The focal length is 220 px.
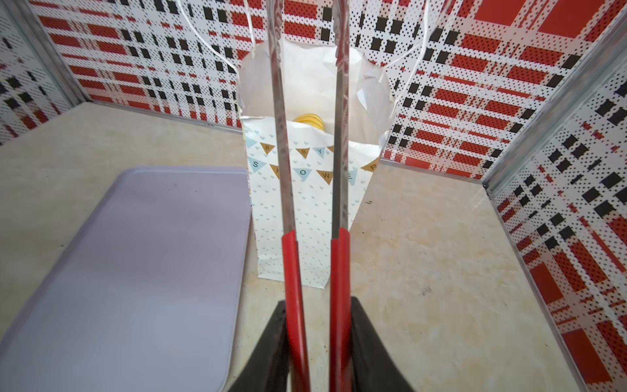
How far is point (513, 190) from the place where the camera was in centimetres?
54.8

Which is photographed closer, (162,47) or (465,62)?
(465,62)

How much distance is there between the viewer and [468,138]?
54.8 centimetres

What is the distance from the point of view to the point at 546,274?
1.429ft

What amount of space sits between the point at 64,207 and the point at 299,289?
1.791 feet

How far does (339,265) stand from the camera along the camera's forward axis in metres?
0.076

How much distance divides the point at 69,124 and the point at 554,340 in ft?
3.501

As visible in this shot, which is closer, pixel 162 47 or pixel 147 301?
pixel 147 301

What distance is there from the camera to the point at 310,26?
17.99 inches

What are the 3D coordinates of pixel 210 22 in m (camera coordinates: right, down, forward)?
(-0.236, -0.348, 0.480)

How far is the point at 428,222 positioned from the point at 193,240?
1.500ft

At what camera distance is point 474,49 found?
1.416 ft

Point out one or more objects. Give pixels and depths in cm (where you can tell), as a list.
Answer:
- flat lavender-grey tray (136, 253): 34.9 cm
- yellow ribbed fake bread (308, 119)

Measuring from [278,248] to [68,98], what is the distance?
79.1 cm

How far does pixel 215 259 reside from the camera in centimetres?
35.9

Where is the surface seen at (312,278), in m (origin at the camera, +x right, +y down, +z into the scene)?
(-0.009, 0.123, 0.332)

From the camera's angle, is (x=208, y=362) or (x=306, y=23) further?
(x=306, y=23)

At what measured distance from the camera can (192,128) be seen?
0.586 meters
